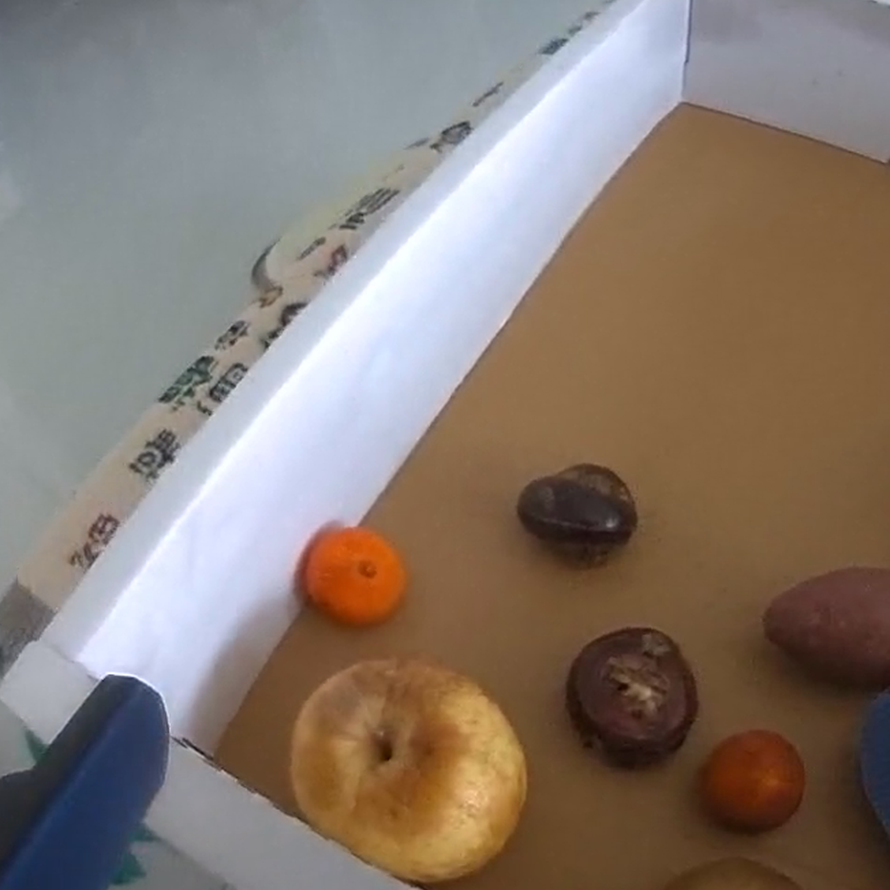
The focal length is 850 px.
A list of the two items meant to run from right to left was accidentally written left to right. Which item heads that mistaken list, the small orange seen at x=350, y=575 or the dark wrinkled fruit seen at x=629, y=685?
The small orange.
Pushed sideways the short way to the frame's border, which border does the white-walled box seen at x=190, y=599 hit, right or left?
Left.
To push the small orange seen at x=350, y=575 toward the dark wrinkled fruit seen at x=629, y=685, should I put my hand on the left or right side of the small orange seen at x=350, y=575, as seen from the camera?
Left.
